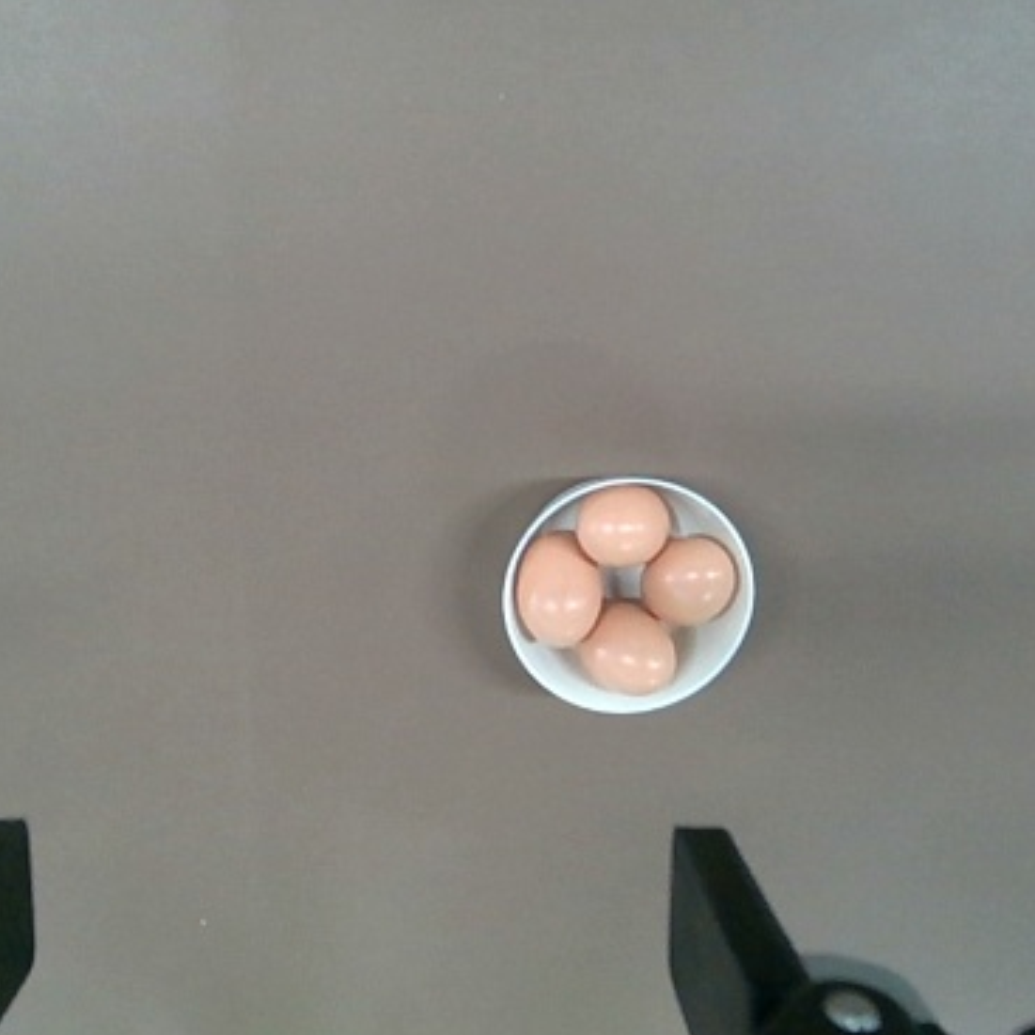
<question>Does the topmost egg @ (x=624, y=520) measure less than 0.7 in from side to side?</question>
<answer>No.</answer>
